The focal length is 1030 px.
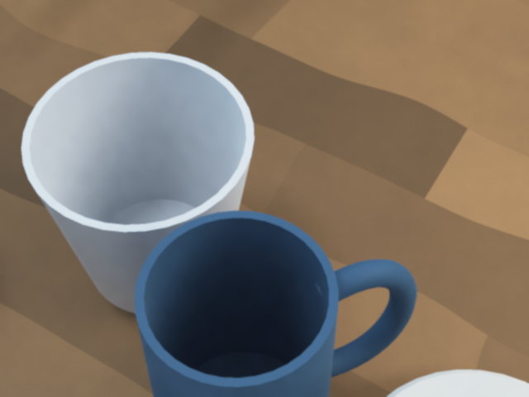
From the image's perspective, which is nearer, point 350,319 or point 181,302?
point 181,302

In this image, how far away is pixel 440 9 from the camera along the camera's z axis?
54.8 cm

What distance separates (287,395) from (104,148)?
161mm

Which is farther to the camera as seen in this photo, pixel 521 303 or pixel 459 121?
pixel 459 121

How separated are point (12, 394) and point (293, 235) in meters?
0.150

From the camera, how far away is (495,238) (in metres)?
0.461

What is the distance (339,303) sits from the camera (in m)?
0.441

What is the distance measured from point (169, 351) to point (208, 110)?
10.1cm

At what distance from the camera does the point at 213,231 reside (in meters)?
0.350

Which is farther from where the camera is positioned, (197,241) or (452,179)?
(452,179)

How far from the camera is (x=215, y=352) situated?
1.375ft

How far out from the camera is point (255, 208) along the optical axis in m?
0.472

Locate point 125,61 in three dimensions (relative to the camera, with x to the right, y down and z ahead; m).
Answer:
(-0.056, -0.055, 0.415)

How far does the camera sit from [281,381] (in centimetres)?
31.4

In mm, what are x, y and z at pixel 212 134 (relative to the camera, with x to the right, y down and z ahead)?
(-22, -27, 428)

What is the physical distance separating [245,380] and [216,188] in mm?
148

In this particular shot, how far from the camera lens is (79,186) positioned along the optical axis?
1.430 feet
